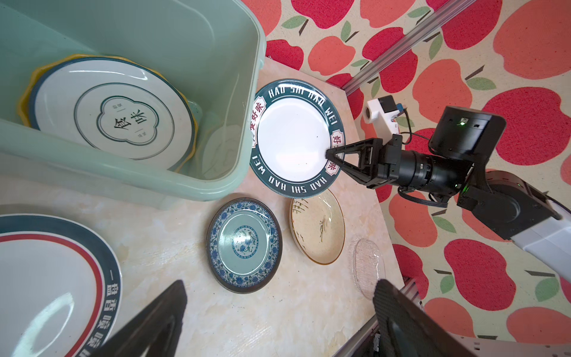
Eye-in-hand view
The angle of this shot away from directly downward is 43°.
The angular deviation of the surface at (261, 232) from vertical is 85°.
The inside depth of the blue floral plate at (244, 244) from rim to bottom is 12 mm.
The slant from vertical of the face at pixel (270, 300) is 90°.
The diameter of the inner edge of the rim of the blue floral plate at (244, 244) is 135 mm.
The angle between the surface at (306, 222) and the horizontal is 2°.
